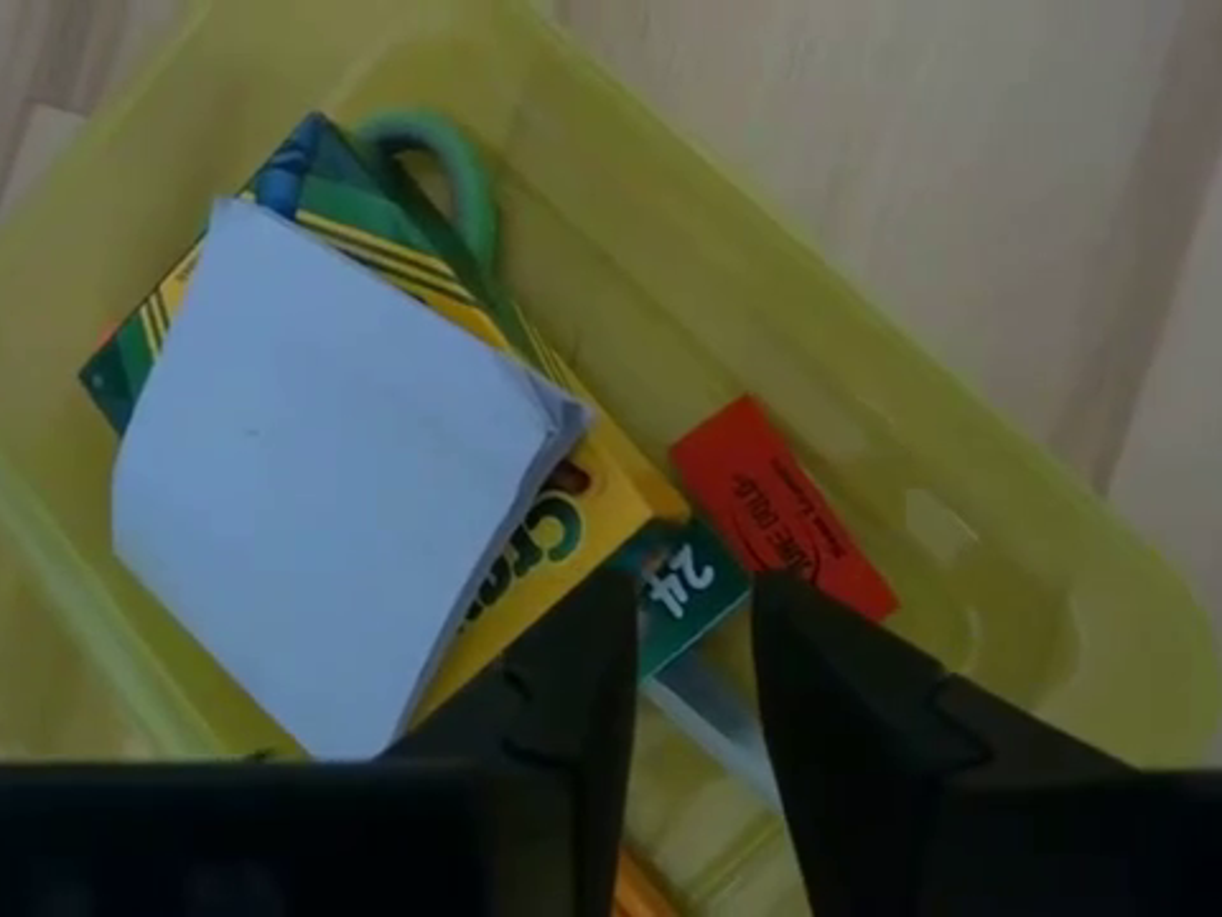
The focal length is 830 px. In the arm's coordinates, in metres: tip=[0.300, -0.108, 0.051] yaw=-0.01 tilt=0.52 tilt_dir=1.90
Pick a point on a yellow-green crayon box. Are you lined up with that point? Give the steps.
Yellow-green crayon box: at (609, 513)
Going straight down, the gripper lands at: (728, 601)
Gap right in the picture ≈ -0.018 m
Gap up in the picture ≈ 0.015 m
Picture right, in the arm's axes = (cos(yaw), sin(yaw)) = (cos(-0.01), sin(-0.01)) = (1.000, -0.010)
Picture up, in the arm's axes = (-sin(yaw), cos(yaw)) = (0.010, 1.000)
Move = gap right × picture right + gap up × picture up = -0.018 × (1.000, -0.010) + 0.015 × (0.010, 1.000) = (-0.018, 0.015) m
Goal = tip + move = (0.300, -0.108) + (-0.018, 0.015) = (0.282, -0.093) m
Length of the move = √((-0.018)² + 0.015²) = 0.023 m
Lined up (within 0.02 m)? 0.023 ≥ 0.02, so no
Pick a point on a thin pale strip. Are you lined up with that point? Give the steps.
Thin pale strip: at (724, 734)
Going straight down, the gripper lands at: (728, 601)
Gap right in the picture ≈ -0.003 m
Gap up in the picture ≈ -0.027 m
Picture right, in the arm's axes = (cos(yaw), sin(yaw)) = (cos(-0.01), sin(-0.01)) = (1.000, -0.010)
Picture up, in the arm's axes = (-sin(yaw), cos(yaw)) = (0.010, 1.000)
Move = gap right × picture right + gap up × picture up = -0.003 × (1.000, -0.010) + (-0.027) × (0.010, 1.000) = (-0.003, -0.027) m
Goal = tip + move = (0.300, -0.108) + (-0.003, -0.027) = (0.297, -0.135) m
Length of the move = √((-0.003)² + (-0.027)²) = 0.027 m
Lined up (within 0.02 m)? 0.027 ≥ 0.02, so no
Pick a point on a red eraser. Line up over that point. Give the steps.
Red eraser: at (780, 513)
Going straight down, the gripper lands at: (728, 601)
Gap right in the picture ≈ 0.010 m
Gap up in the picture ≈ 0.017 m
Picture right, in the arm's axes = (cos(yaw), sin(yaw)) = (cos(-0.01), sin(-0.01)) = (1.000, -0.010)
Picture up, in the arm's axes = (-sin(yaw), cos(yaw)) = (0.010, 1.000)
Move = gap right × picture right + gap up × picture up = 0.010 × (1.000, -0.010) + 0.017 × (0.010, 1.000) = (0.010, 0.017) m
Goal = tip + move = (0.300, -0.108) + (0.010, 0.017) = (0.310, -0.091) m
Length of the move = √(0.010² + 0.017²) = 0.01972 m
Lined up to begin with (within 0.02 m)? 0.01972 < 0.02, so yes
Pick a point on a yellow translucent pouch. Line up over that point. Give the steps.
Yellow translucent pouch: at (1004, 513)
Going straight down, the gripper lands at: (728, 601)
Gap right in the picture ≈ 0.056 m
Gap up in the picture ≈ 0.018 m
Picture right, in the arm's axes = (cos(yaw), sin(yaw)) = (cos(-0.01), sin(-0.01)) = (1.000, -0.010)
Picture up, in the arm's axes = (-sin(yaw), cos(yaw)) = (0.010, 1.000)
Move = gap right × picture right + gap up × picture up = 0.056 × (1.000, -0.010) + 0.018 × (0.010, 1.000) = (0.056, 0.017) m
Goal = tip + move = (0.300, -0.108) + (0.056, 0.017) = (0.356, -0.091) m
Length of the move = √(0.056² + 0.017²) = 0.059 m
Lined up to begin with (within 0.02 m)? 0.059 ≥ 0.02, so no
